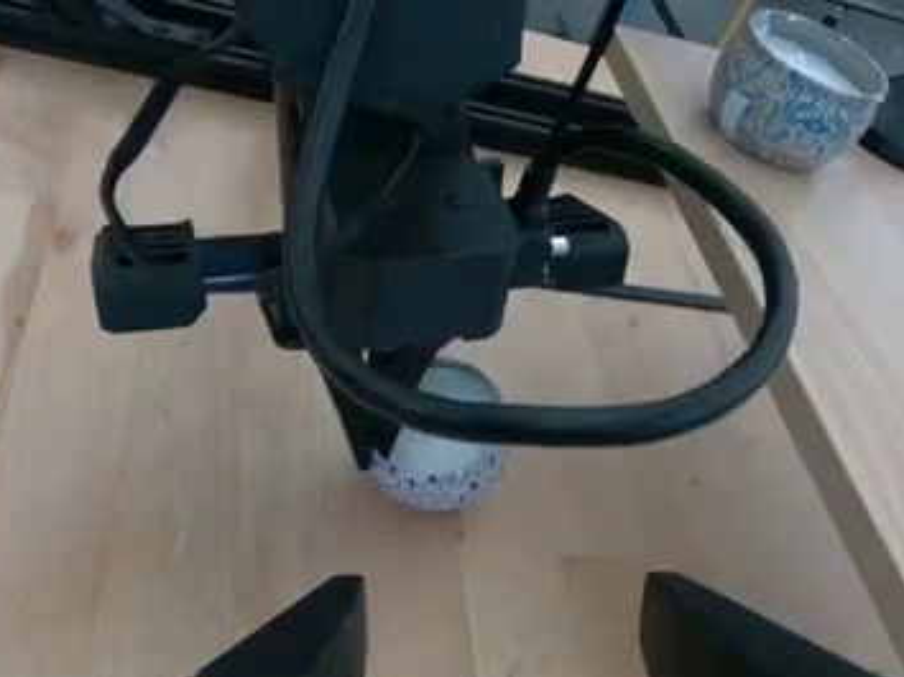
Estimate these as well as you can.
Determine if the end effector, advanced 51 centimetres along its pointing direction, would still be short of the small round bowl @ <795, 93>. (Y/N) Answer: N
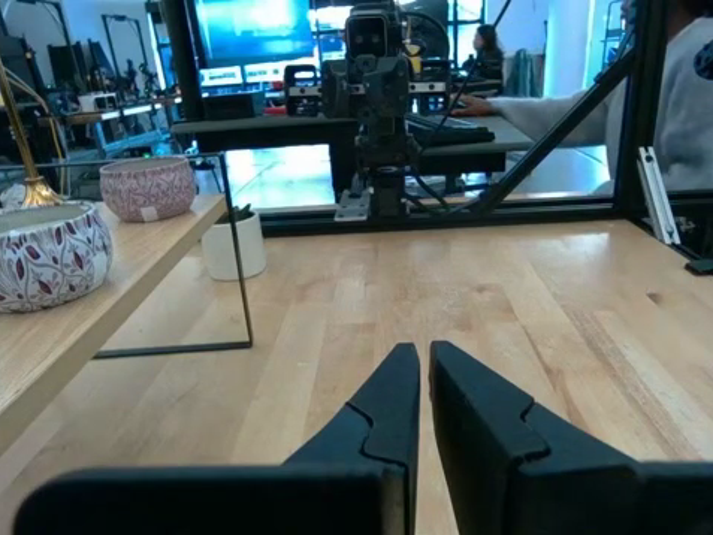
Determine if the end effector, advanced 20 centimetres along its pointing direction, would still be short of the bowl @ <29, 254>. (Y/N) Answer: N
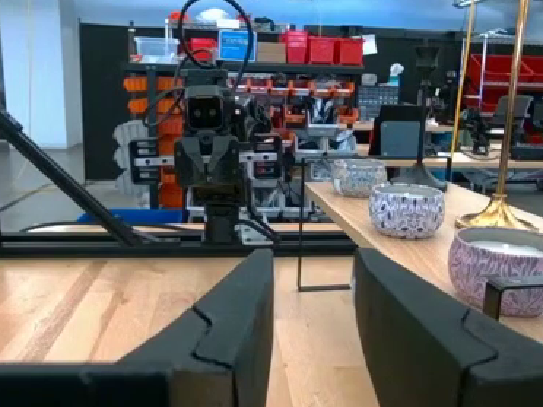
Determine if the end effector, advanced 10 centimetres along its pointing direction, would still be short of the small round bowl @ <405, 204>. (Y/N) Answer: Y
